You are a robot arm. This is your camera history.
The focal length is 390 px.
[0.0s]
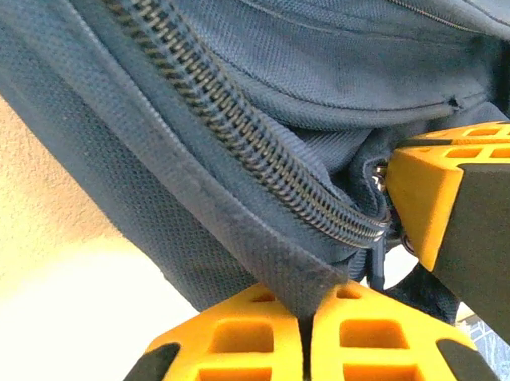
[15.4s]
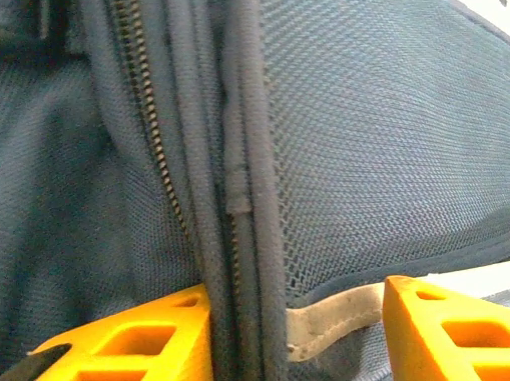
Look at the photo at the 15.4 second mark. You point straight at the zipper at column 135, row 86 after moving 35 millimeters to the left and 49 millimeters up.
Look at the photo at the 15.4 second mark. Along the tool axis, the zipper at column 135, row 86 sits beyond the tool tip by 8 millimeters.
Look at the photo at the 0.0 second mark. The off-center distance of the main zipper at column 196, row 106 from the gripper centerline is 18 millimeters to the left.
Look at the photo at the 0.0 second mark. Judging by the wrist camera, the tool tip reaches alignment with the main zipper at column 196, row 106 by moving up.
